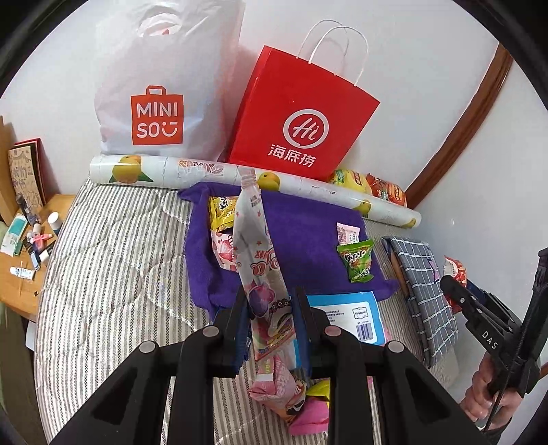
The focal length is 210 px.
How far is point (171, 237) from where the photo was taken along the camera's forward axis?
0.295 metres

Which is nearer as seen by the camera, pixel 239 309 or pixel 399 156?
pixel 239 309

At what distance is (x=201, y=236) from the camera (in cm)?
27.4

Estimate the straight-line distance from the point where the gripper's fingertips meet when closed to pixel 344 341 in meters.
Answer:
0.068

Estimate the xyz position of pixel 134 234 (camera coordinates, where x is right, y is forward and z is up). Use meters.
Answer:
(-0.205, 0.271, 0.005)

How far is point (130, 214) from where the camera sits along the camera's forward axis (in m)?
0.287

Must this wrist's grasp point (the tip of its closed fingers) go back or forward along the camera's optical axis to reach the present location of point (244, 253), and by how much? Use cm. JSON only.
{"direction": "back", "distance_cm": 2.0}

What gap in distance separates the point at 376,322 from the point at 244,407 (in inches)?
8.49

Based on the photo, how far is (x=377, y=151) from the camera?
53.8 cm

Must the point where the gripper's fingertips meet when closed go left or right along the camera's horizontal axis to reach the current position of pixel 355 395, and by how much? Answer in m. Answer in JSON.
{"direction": "right", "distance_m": 0.024}

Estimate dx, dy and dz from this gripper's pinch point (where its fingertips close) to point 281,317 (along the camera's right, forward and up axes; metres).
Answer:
(0.006, -0.017, -0.010)

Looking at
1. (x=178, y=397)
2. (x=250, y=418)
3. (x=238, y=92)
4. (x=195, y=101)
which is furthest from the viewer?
(x=238, y=92)

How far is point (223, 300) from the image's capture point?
23.1 centimetres

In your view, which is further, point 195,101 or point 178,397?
point 195,101

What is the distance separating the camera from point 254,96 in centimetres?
27.7

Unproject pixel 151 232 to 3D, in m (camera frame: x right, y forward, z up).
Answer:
(-0.182, 0.285, 0.009)

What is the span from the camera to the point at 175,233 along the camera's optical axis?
11.89 inches

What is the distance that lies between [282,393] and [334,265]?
257 mm

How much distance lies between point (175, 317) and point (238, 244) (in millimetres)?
186

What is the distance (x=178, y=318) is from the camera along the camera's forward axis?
234mm

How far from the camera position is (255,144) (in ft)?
1.176

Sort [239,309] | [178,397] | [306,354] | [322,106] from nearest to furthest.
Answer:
[178,397]
[306,354]
[239,309]
[322,106]

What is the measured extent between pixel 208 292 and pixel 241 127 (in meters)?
0.271

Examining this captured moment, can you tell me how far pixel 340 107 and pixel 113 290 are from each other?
1.486 ft

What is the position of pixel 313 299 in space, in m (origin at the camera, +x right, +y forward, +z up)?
(0.054, 0.253, -0.076)

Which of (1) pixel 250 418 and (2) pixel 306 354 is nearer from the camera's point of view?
(2) pixel 306 354

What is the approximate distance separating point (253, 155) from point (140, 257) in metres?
0.269
